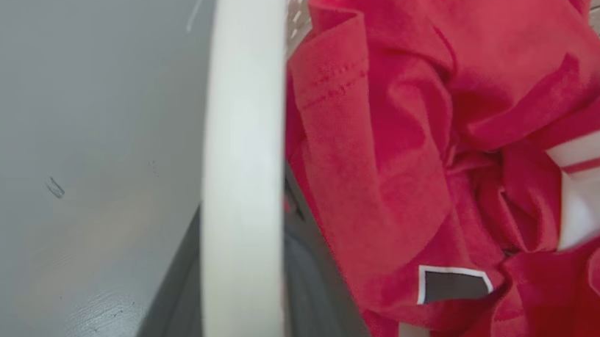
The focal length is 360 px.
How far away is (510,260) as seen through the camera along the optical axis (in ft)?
0.615

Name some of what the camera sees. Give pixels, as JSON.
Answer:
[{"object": "white loop handle", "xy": [244, 42]}]

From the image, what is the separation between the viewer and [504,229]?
18.4 centimetres

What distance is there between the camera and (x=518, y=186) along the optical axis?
0.179m

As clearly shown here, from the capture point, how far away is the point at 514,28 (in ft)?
0.450

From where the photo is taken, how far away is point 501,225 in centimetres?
18.5

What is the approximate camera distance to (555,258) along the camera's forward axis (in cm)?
18.6
